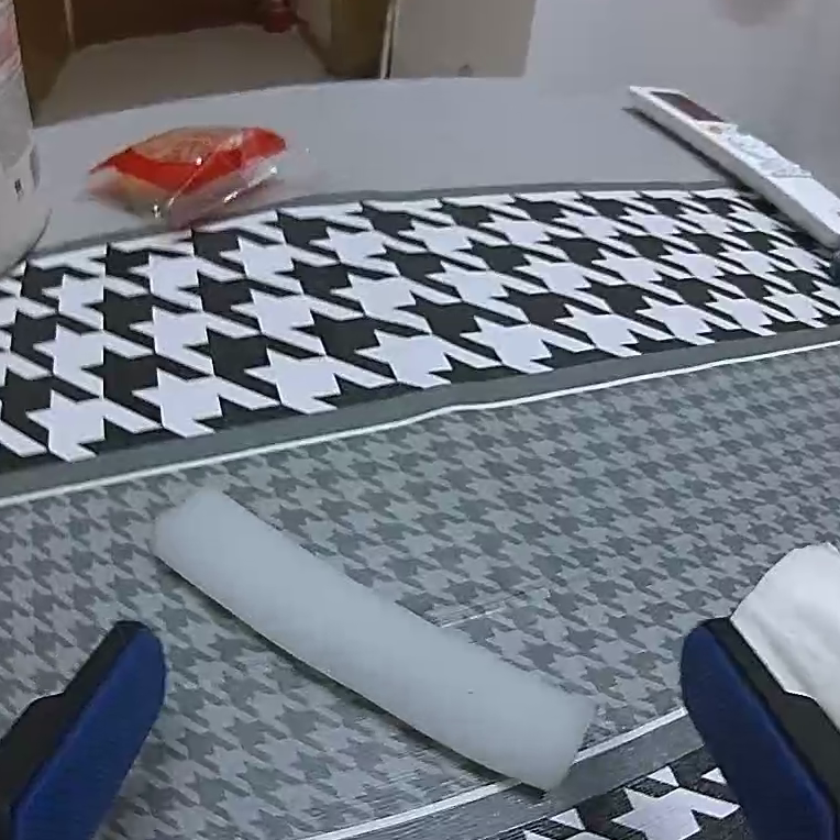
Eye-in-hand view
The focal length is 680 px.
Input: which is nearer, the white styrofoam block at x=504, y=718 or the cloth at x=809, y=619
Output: Of the cloth at x=809, y=619 and the white styrofoam block at x=504, y=718, the one nearer the lens is the white styrofoam block.
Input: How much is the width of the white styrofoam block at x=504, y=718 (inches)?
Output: To grasp the white styrofoam block at x=504, y=718, the gripper must open about 0.8 inches.
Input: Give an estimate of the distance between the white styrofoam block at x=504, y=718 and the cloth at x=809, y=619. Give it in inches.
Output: The direct distance between the white styrofoam block at x=504, y=718 and the cloth at x=809, y=619 works out to 3.5 inches.
